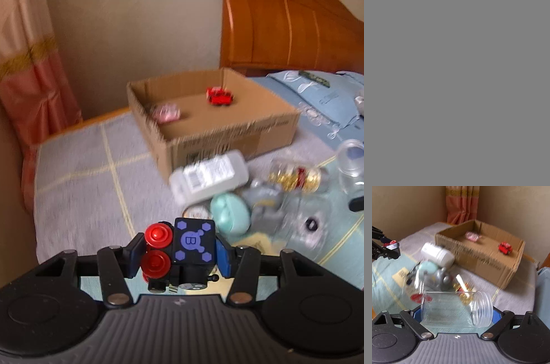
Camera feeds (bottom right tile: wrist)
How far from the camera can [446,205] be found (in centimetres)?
69.2

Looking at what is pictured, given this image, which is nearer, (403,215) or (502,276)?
(502,276)

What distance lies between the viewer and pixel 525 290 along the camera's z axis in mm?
285

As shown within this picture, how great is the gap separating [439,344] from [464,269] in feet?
0.894

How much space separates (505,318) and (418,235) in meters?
0.471

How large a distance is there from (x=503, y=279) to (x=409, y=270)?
27.1cm

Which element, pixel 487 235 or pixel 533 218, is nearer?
pixel 487 235

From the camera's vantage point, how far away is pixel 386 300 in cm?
21.6

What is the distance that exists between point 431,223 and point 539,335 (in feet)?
2.888

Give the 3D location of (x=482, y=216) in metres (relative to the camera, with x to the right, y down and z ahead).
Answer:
(0.216, -0.584, 0.902)

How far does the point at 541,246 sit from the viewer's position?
2.279 feet

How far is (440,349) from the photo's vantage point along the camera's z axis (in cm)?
4.2

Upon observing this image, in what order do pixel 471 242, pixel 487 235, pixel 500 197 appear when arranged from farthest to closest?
1. pixel 500 197
2. pixel 487 235
3. pixel 471 242

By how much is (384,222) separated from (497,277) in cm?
65.6

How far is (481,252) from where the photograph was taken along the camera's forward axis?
9.54 inches

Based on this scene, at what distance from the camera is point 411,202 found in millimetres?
494

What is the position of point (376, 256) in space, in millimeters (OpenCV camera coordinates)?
(-169, -40, 155)

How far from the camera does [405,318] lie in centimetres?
7.2

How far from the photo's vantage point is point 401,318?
0.246 ft

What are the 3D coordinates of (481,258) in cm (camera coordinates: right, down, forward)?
(5.1, -4.1, 25.0)

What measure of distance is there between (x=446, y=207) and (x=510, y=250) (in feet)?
2.133

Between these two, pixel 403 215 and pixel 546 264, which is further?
pixel 546 264

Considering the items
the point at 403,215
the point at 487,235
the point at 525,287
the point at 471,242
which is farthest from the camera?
the point at 403,215
